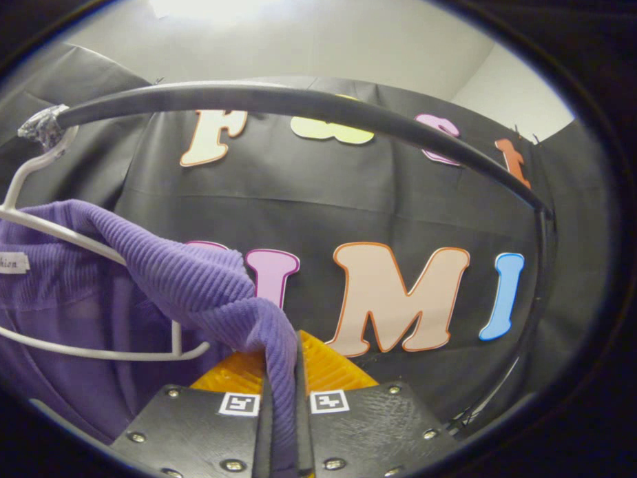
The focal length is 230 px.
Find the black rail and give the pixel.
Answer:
(280, 102)

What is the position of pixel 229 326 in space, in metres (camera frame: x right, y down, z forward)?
(-0.044, 0.052, 0.099)

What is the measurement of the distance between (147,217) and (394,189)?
0.728 metres

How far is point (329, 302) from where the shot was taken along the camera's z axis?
0.486 meters

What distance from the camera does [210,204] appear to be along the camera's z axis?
0.539 metres

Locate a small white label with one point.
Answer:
(3, 262)

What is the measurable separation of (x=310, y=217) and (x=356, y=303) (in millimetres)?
250

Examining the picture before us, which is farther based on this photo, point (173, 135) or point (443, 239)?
point (173, 135)

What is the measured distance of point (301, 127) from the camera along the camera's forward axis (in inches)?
22.72

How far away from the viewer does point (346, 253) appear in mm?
476

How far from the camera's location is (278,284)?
0.498m

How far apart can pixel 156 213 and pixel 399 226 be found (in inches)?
27.07

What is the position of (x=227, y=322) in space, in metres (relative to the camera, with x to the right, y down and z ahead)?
(-0.045, 0.049, 0.099)

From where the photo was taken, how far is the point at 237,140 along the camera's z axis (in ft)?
1.878

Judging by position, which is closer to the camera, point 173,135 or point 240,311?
point 240,311

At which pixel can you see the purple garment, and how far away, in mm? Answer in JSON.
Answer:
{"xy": [170, 271], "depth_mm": 91}

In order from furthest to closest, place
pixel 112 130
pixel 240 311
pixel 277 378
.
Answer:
pixel 112 130 → pixel 240 311 → pixel 277 378

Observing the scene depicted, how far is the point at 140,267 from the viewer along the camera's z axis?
8.7 cm

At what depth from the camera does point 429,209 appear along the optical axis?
1.705 ft

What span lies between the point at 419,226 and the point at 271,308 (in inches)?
19.42

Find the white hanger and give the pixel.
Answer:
[67,236]
